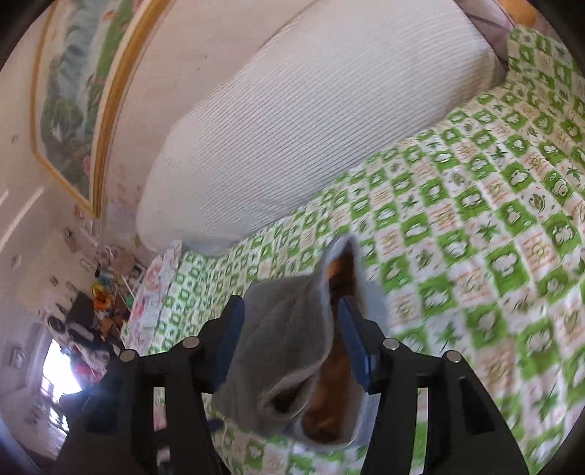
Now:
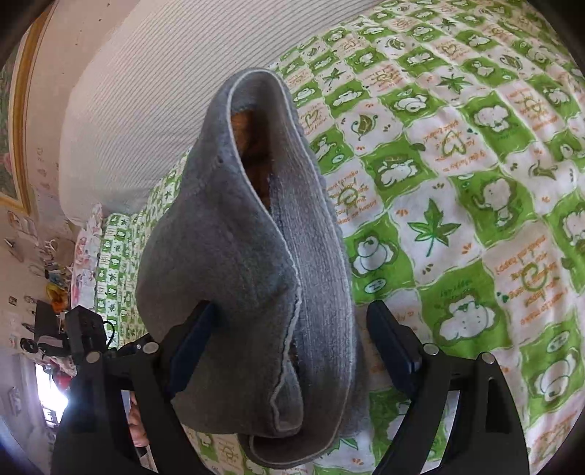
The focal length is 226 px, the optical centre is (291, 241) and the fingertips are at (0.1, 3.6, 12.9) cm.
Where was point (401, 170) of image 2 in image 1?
[438, 298]
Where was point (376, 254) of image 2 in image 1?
[413, 345]
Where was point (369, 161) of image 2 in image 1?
[421, 288]
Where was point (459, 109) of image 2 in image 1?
[484, 257]
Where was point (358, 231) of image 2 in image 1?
[404, 331]
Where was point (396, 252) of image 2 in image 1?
[425, 347]
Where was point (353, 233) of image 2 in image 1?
[402, 332]
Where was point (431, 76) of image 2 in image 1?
[475, 222]
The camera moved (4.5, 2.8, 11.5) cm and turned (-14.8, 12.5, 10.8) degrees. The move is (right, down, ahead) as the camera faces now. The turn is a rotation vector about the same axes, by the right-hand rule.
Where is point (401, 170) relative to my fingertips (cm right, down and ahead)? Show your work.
In image 1: (438, 298)
Lens distortion: too large to triangulate
Depth ~ 14.7 cm
Right of the camera ~ 8.1 cm
Down from the camera ~ -5.3 cm
From the fingertips = (right, down, depth) - fingertips = (8.1, -5.3, 14.7) - (0.1, 3.6, 12.9) = (8.0, -8.9, 1.8) cm
If I closed now, would that point be between the fingertips? no
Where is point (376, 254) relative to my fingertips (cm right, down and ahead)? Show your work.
In image 1: (413, 345)
Lens distortion: too large to triangulate
Depth ~ 14.7 cm
Right of the camera ~ 5.8 cm
Down from the camera ~ 0.8 cm
From the fingertips = (right, down, depth) - fingertips = (5.8, 0.8, 14.7) - (0.1, 3.6, 12.9) = (5.7, -2.8, 1.8) cm
If I closed now, would that point be between the fingertips? no
